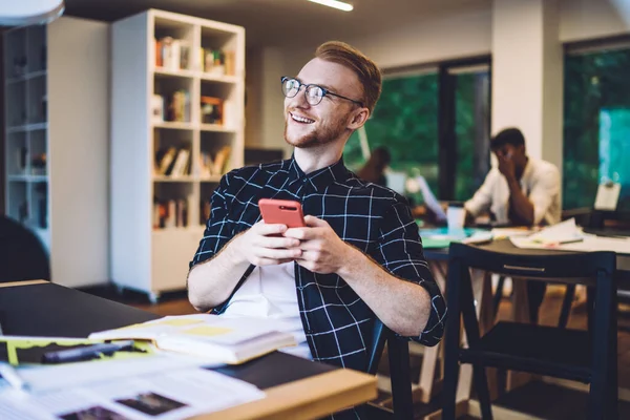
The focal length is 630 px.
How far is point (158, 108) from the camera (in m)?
4.953
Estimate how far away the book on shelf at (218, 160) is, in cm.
541.0
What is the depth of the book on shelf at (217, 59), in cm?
534.8
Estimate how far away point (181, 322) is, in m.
1.022
